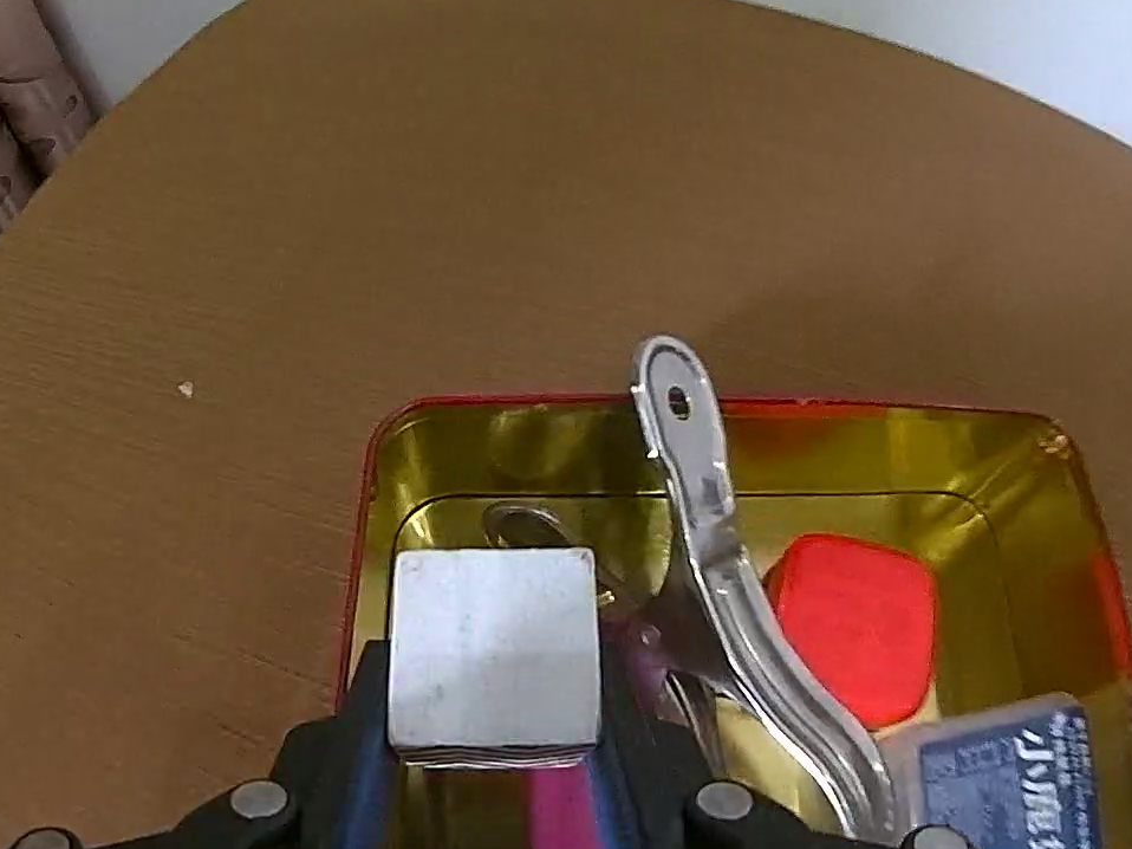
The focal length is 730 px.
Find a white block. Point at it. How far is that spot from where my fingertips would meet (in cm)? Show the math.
Where the fingertips would meet: at (489, 649), depth ≈ 13.1 cm
White block: at (494, 650), depth ≈ 10.1 cm
Forward = object depth - fingertip depth = 10.1 - 13.1 = -3.0 cm
Right of the fingertips ≈ 0.1 cm
Down from the fingertips ≈ -0.8 cm
Total distance = sqrt(forward^2 + right^2 + down^2) = sqrt((-3.0)^2 + 0.1^2 + (-0.8)^2) = 3.1 cm
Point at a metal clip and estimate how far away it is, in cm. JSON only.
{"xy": [721, 583], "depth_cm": 13.1}
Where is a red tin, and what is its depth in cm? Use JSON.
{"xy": [1092, 512], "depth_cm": 13.2}
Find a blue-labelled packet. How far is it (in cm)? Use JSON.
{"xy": [1015, 814], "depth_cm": 10.9}
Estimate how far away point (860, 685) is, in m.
0.141
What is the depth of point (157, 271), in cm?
26.3
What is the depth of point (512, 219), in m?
0.259
